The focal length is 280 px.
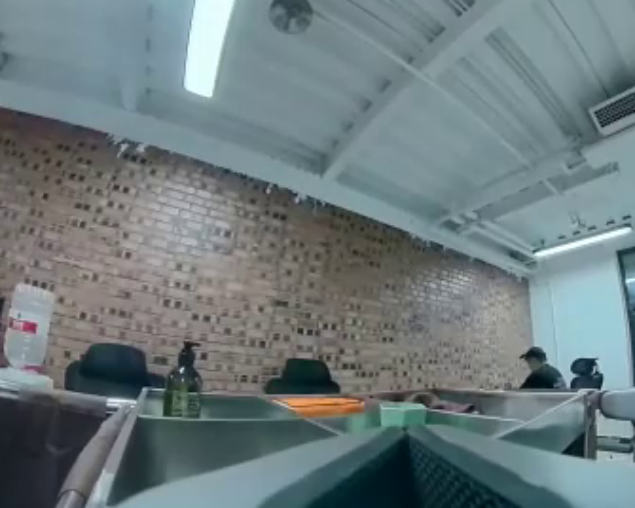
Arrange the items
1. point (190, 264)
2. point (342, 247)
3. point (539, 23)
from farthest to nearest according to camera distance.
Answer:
point (342, 247)
point (190, 264)
point (539, 23)

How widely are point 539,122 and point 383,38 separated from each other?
1713 millimetres

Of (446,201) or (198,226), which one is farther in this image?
(446,201)

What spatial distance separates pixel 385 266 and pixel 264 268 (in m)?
1.484

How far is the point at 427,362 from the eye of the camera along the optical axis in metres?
3.352

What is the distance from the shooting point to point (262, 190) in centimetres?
315.9

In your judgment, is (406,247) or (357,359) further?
(406,247)

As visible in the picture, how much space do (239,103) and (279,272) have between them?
5.886 ft

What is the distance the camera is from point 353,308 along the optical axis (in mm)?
3175

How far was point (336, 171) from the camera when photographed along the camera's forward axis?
3339 millimetres

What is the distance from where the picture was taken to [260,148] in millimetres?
3283

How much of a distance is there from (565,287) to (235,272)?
548.7 cm

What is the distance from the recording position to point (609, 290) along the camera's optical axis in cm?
319.2

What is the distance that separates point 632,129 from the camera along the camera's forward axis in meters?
1.330

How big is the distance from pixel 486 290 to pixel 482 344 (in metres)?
0.949

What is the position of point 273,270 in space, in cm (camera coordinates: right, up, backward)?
(-44.0, -15.8, -296.3)

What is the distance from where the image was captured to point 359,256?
3.392 m

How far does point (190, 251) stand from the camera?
2.718m

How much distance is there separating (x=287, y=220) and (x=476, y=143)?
223.4cm

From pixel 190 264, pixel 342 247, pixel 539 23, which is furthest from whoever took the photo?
pixel 342 247

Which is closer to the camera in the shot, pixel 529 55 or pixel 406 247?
pixel 529 55

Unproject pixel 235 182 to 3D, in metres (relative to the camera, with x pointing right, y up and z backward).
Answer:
(-0.862, 0.734, -3.069)

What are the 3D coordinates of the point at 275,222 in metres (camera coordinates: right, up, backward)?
(-0.441, 0.328, -3.109)
